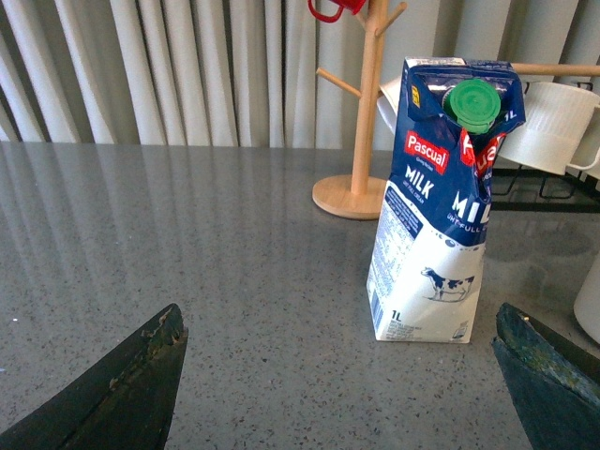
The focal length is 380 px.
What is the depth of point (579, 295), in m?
0.32
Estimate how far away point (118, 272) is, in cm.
36.6
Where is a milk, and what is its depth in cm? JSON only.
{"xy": [436, 216], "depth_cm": 23.4}
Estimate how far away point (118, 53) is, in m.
0.66
